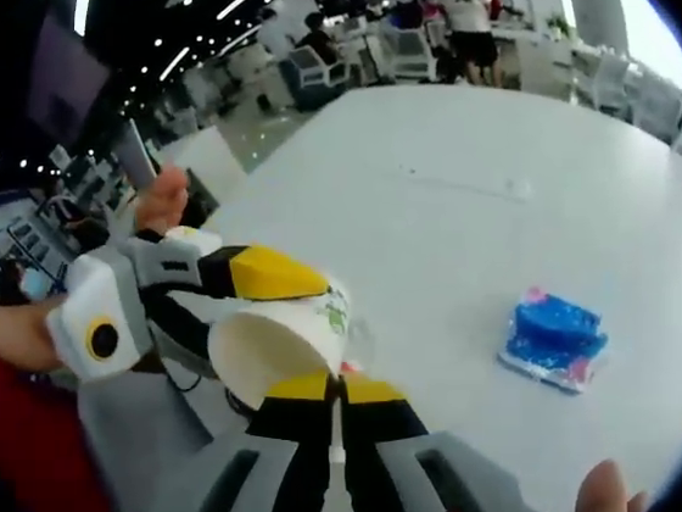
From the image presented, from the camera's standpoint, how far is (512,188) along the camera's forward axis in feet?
1.253

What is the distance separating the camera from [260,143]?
3.181m

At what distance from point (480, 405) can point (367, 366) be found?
0.484ft

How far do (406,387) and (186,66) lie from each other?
5.735 m

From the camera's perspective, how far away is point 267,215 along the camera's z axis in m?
0.573

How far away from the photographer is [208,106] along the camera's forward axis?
13.284 feet

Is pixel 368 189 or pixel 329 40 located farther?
pixel 329 40

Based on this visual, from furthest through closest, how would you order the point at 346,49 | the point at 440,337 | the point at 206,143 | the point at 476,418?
the point at 346,49 → the point at 206,143 → the point at 440,337 → the point at 476,418

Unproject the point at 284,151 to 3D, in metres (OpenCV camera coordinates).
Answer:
(-0.181, -0.338, 0.776)

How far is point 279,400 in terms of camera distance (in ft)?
0.265

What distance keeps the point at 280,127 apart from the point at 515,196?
3.602 m

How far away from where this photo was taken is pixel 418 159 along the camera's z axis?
1.691ft

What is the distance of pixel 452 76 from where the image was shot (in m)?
1.849

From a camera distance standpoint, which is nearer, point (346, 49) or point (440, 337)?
point (440, 337)

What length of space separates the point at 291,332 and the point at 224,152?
7.102 feet

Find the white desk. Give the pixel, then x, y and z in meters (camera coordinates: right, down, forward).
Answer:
[449, 204], at (0.187, -0.089, 0.409)

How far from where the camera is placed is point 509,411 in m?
0.201

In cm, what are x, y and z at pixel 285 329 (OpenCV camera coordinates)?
(-2.3, 3.1, 10.3)
